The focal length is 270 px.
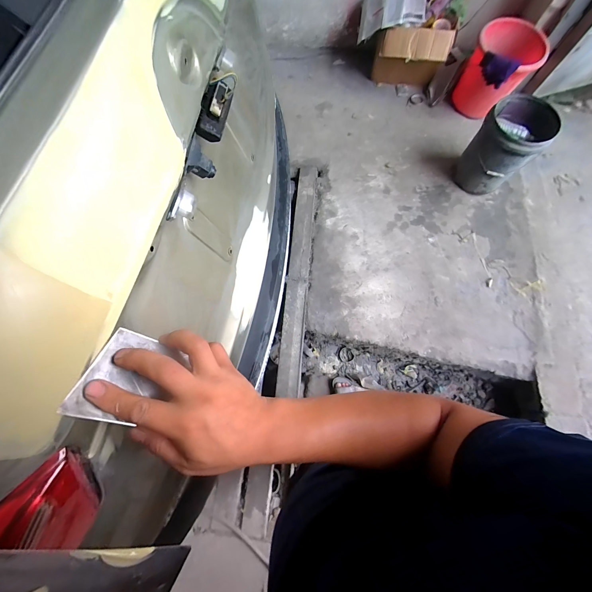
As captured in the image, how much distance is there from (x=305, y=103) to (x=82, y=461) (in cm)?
220.4

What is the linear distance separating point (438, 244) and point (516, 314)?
1.869 feet

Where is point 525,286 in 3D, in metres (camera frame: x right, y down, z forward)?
(1.320, -0.056, 1.526)

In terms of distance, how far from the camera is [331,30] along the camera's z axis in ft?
6.18

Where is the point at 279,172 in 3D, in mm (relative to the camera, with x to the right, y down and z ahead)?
(-55, -400, 858)

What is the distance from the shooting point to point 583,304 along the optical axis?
62.95 inches

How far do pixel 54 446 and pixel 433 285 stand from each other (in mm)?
1615

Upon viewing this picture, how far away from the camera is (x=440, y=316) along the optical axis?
1431 millimetres

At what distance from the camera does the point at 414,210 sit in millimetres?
1604

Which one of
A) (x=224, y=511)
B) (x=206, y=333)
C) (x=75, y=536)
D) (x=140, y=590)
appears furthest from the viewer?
(x=224, y=511)

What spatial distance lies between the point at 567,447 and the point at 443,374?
1.50m

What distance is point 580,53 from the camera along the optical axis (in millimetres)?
1456

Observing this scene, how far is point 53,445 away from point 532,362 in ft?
6.13

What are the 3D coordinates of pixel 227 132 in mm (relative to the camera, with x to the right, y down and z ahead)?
(-124, -298, 483)

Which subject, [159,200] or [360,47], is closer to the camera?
[159,200]

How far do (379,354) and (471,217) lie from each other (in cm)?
101.0

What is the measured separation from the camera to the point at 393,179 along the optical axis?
5.423ft

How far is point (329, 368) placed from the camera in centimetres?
153.8

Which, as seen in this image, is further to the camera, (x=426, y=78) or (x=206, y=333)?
(x=426, y=78)

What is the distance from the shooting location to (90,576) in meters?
0.15

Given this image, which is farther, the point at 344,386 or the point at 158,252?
the point at 344,386

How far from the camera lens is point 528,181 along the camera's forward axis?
5.492 ft

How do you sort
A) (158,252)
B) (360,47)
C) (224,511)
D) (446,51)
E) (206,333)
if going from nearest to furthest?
(158,252), (206,333), (224,511), (446,51), (360,47)
